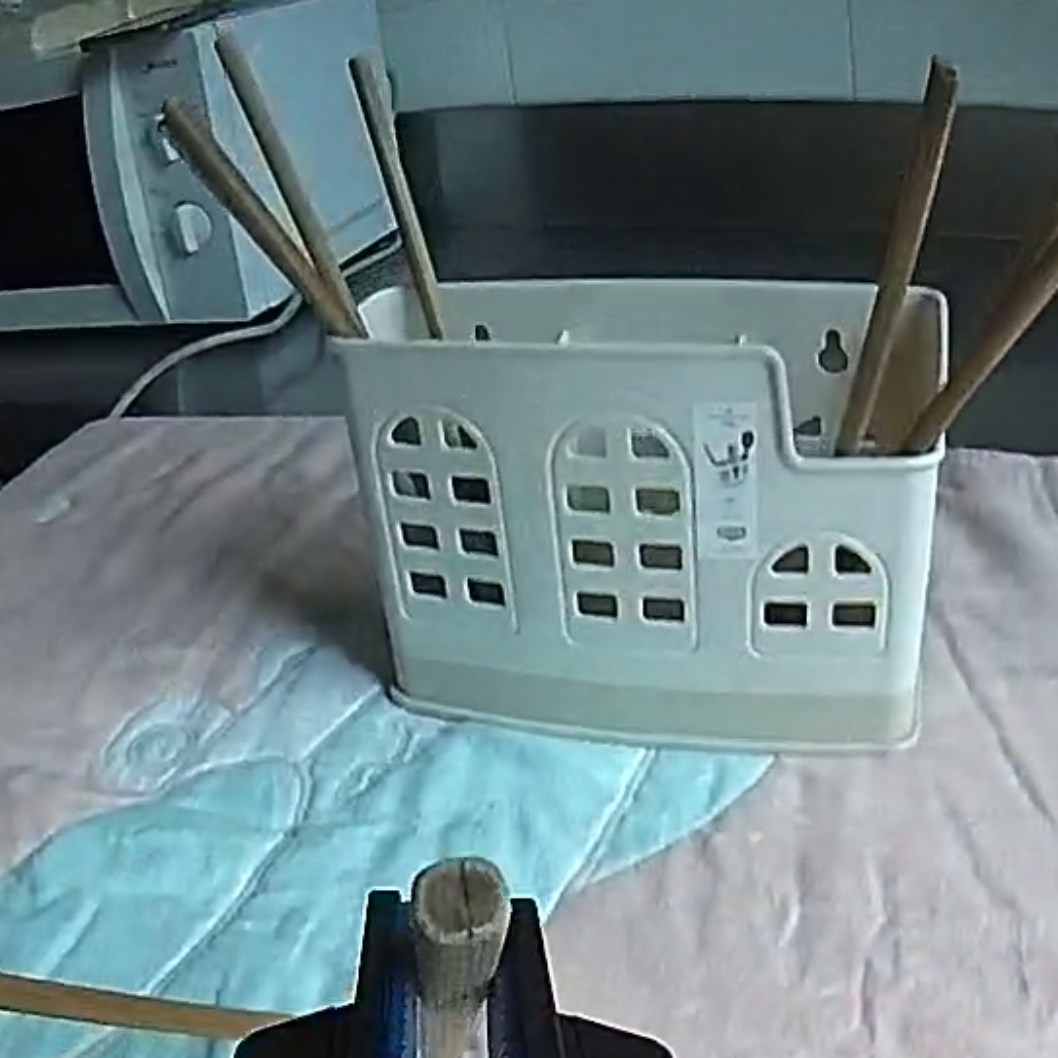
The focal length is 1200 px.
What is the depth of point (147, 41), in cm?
80.7
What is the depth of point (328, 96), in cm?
96.5
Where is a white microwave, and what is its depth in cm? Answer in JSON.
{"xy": [22, 189], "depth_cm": 93.7}
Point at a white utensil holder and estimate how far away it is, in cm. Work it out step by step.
Location: (616, 525)
Endpoints: (367, 515), (932, 515)
Size in the image = 932 - 367 = 565 px
True size ≈ 18.8 cm
Depth = focal length × true size / size in the image = 1200 × 18.8 / 565 = 39.9 cm
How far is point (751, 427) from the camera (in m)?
0.340
